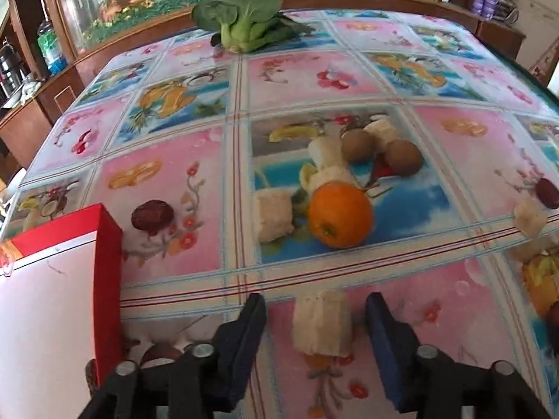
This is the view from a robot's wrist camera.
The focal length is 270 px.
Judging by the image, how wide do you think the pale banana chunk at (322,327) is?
2.4 cm.

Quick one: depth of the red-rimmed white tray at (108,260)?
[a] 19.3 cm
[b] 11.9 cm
[b]

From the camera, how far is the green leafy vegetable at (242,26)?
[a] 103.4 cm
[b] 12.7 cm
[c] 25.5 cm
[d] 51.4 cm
[c]

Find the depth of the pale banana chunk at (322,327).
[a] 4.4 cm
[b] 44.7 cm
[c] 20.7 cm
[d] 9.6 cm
[d]

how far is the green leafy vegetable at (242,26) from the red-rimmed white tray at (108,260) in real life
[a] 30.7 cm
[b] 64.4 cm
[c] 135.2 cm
[a]

